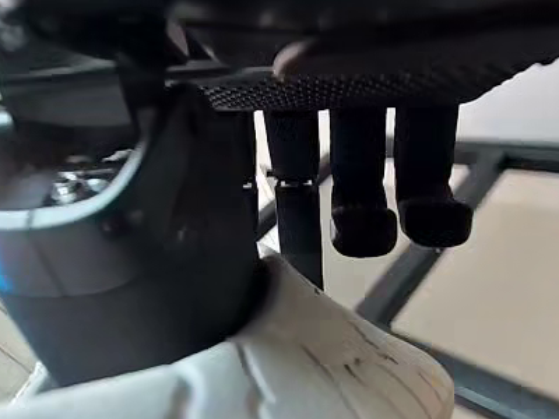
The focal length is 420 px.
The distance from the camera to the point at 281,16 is 5 centimeters.
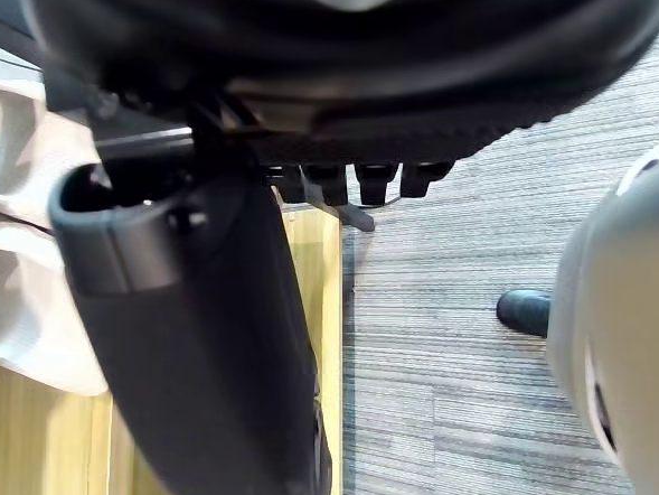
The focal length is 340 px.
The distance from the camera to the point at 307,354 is 8 centimeters.
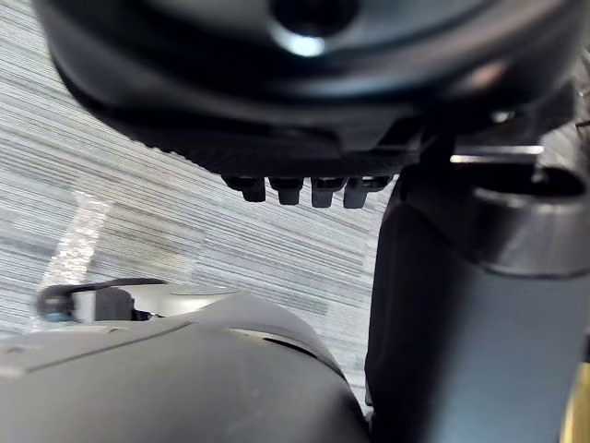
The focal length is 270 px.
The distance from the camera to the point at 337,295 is 62 centimeters.
